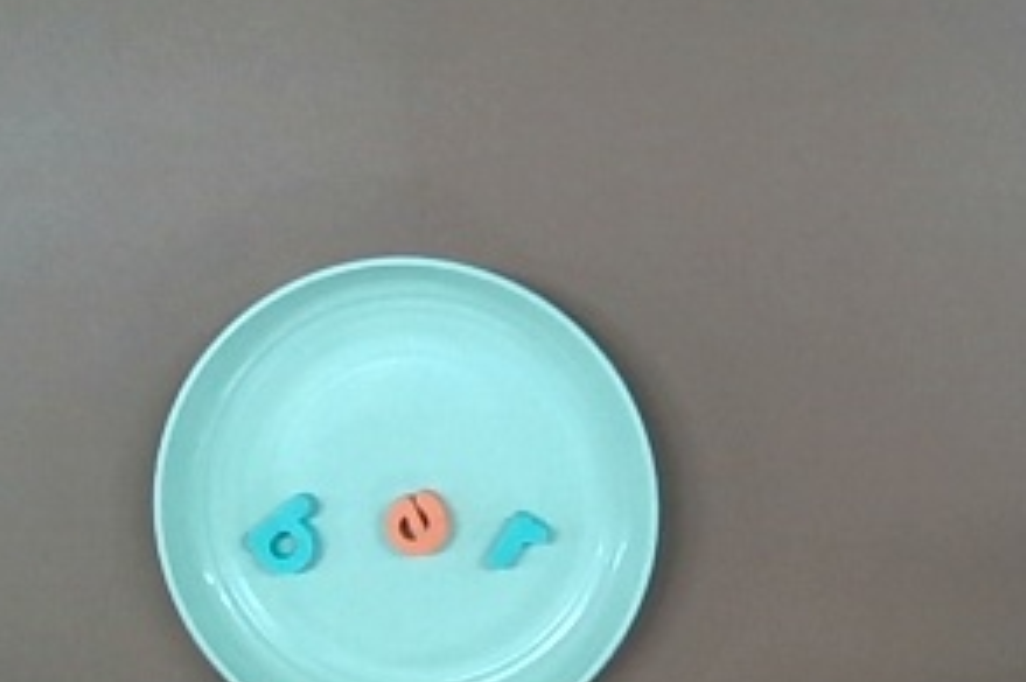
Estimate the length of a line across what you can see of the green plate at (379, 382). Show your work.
Real size: about 19.9 cm
Opposite edges: (155, 507), (656, 507)
Size in the image = 656 - 155 = 501 px
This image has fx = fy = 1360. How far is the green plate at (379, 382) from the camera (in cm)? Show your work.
Distance from the camera = focal length * real size / size in the image = 1360 * 19.9 / 501 = 54.0 cm
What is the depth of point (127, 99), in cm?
54.6
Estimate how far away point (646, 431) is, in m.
0.531
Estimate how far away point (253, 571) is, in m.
0.555
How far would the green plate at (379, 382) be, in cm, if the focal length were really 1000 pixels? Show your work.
Distance from the camera = focal length * real size / size in the image = 1000 * 19.9 / 501 = 39.7 cm
